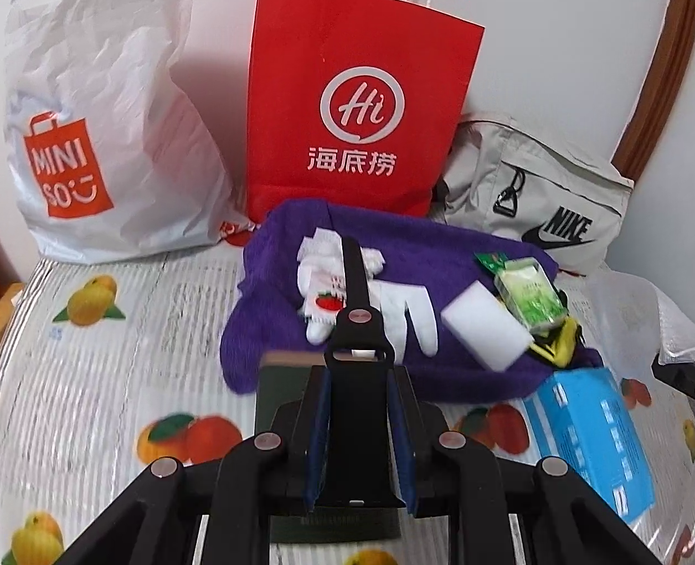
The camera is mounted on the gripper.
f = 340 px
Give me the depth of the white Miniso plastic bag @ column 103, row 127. The white Miniso plastic bag @ column 103, row 127 sits about 0.185 metres away.
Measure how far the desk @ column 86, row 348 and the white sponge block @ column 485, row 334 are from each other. Roughly 0.362 metres.
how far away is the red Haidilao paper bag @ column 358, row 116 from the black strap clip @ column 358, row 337 Around 0.260 metres.
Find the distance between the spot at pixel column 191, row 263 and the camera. 0.329 metres from the camera.
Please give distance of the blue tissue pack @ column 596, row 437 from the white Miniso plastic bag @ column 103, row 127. It comes to 0.452 metres.
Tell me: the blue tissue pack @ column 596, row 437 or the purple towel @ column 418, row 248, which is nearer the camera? The blue tissue pack is nearer the lens.
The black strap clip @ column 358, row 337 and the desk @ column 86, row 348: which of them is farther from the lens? The desk is the farther one.
